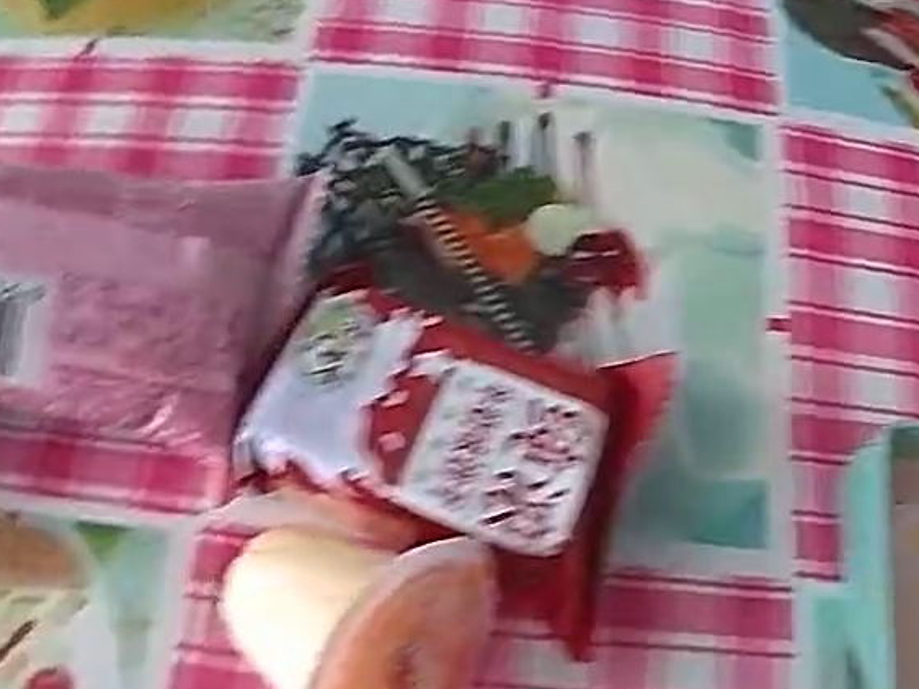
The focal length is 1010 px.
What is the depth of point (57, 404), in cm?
17.2
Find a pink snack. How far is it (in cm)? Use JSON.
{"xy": [108, 302], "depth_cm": 16.8}
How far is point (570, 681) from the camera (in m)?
0.194
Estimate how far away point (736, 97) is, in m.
0.251
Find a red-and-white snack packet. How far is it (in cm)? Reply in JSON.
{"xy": [417, 420], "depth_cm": 18.6}
